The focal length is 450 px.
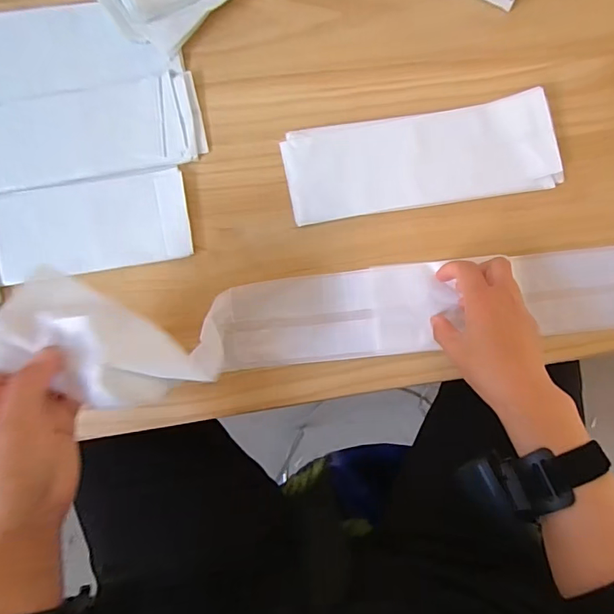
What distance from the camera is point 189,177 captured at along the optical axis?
0.432 meters

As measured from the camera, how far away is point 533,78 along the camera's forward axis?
404 millimetres

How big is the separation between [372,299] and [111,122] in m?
0.288

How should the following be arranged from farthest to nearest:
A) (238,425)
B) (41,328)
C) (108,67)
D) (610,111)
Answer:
(238,425) → (108,67) → (610,111) → (41,328)

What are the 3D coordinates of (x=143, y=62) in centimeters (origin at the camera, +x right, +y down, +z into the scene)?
(-14.4, -22.7, 44.1)

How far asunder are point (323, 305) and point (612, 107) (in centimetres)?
33.4

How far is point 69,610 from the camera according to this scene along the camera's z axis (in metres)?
0.317

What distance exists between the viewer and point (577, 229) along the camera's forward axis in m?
0.383

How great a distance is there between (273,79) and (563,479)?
1.380 ft

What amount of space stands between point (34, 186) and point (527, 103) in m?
0.455

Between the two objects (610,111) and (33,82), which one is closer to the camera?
(610,111)

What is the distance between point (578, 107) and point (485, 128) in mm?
96

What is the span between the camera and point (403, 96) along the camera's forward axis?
43.8cm

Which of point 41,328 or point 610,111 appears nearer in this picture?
point 41,328

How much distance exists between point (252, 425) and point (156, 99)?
56.0 cm

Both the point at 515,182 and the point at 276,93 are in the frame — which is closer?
the point at 515,182

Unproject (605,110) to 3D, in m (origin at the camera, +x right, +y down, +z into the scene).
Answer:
(0.286, -0.189, 0.383)

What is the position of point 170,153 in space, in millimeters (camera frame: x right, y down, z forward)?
(-118, -142, 435)

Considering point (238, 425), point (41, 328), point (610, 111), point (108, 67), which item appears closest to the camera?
point (41, 328)

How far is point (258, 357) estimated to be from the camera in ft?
1.376

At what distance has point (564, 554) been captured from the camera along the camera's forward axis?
27.1 centimetres

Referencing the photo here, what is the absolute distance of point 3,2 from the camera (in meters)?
0.482

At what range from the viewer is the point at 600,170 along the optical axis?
383 millimetres
